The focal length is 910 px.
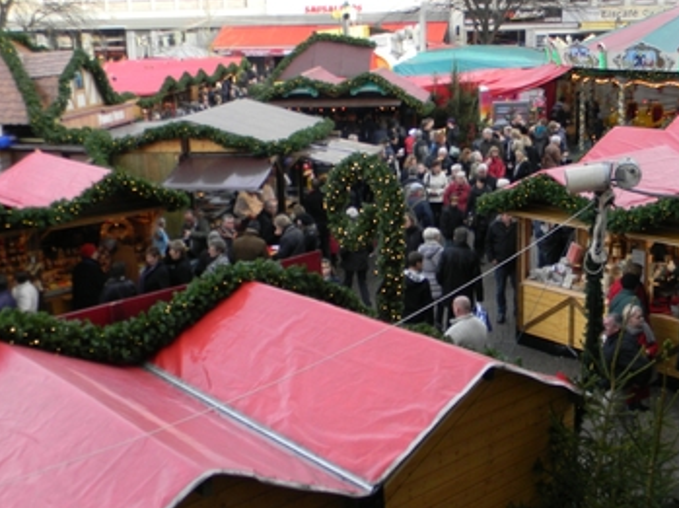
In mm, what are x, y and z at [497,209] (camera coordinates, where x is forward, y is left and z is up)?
(10562, -1847, 525)

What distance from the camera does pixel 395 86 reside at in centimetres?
2183

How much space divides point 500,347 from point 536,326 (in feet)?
1.74

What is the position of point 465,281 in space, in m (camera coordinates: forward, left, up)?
(10.16, -1.42, -0.30)

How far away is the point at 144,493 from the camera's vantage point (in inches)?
152

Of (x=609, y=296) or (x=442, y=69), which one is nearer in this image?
(x=609, y=296)

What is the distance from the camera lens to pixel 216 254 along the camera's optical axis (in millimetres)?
10419

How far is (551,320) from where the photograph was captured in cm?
1057

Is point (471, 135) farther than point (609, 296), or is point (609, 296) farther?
point (471, 135)

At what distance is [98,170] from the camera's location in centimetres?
1160

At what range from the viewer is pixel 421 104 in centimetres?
2195

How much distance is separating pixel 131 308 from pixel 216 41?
3749cm

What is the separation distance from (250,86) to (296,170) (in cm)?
853

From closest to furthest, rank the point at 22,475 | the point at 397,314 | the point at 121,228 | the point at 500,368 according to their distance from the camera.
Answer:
1. the point at 22,475
2. the point at 500,368
3. the point at 397,314
4. the point at 121,228

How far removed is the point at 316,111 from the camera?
76.6ft

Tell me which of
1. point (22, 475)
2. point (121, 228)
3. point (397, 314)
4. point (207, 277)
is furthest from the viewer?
point (121, 228)

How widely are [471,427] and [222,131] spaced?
33.0 feet

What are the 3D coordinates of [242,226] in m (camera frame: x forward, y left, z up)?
(13.16, 1.41, 0.40)

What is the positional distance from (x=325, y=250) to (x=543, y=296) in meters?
4.21

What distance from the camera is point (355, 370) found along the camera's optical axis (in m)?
5.41

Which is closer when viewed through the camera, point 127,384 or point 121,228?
point 127,384

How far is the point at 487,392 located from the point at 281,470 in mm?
1386

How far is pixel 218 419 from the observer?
17.5 ft
